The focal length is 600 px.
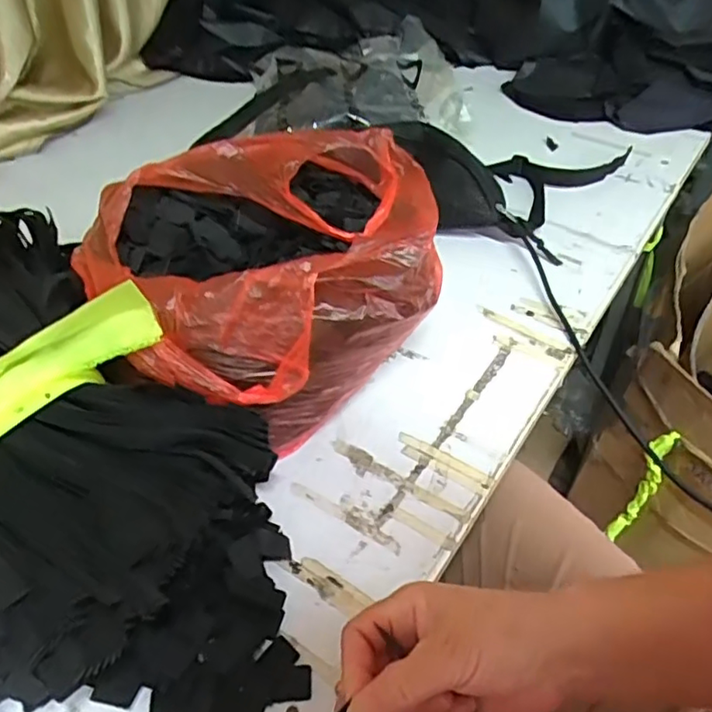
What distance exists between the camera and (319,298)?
433 millimetres

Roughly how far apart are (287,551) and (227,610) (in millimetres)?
60

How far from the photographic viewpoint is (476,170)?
0.650 m

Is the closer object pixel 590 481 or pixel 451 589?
pixel 451 589

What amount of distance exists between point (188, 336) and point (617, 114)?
2.243 ft

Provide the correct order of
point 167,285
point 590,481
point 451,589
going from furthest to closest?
point 590,481 > point 167,285 > point 451,589

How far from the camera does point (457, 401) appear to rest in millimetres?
523

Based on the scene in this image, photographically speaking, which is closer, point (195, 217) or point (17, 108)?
point (195, 217)

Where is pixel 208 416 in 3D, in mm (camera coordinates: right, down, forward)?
(-103, 42, 421)

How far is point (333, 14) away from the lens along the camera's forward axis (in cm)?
97.0

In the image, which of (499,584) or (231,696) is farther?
(499,584)

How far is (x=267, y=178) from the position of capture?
19.73 inches

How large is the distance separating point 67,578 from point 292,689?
0.502ft

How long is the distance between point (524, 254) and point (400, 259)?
0.792ft

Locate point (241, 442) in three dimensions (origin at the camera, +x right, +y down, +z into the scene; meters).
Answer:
(-0.080, 0.061, 0.422)

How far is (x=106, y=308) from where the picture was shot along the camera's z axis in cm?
39.5

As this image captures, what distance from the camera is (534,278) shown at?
0.619 m

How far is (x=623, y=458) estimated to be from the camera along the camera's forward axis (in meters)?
0.896

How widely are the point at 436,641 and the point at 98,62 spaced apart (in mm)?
813

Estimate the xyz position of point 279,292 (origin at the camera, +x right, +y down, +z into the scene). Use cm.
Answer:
(-5.1, -4.2, 40.0)

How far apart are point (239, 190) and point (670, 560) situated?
2.558 feet

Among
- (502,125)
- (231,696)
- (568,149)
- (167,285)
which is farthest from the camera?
(502,125)

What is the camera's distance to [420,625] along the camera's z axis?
1.074ft
